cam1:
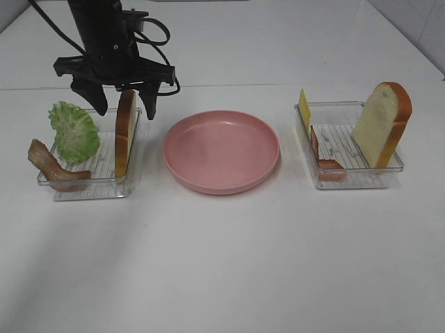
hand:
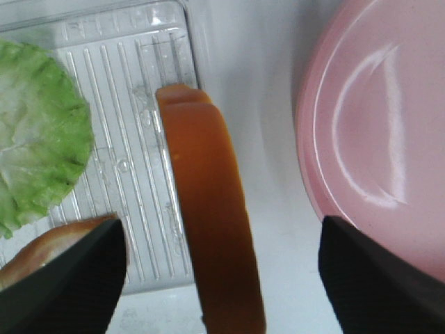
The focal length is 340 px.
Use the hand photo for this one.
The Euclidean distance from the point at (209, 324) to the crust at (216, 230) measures 1.1 inches.
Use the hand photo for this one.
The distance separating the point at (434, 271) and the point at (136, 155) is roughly 8.3 inches.
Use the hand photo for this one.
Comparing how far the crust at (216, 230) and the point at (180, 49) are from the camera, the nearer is the crust at (216, 230).
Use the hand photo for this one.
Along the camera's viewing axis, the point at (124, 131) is 8.9 inches out.
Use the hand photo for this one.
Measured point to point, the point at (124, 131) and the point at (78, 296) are 6.0 inches apart.
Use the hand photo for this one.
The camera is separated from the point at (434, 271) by 9.0 inches.
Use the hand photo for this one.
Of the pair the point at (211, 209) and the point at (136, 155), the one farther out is the point at (136, 155).
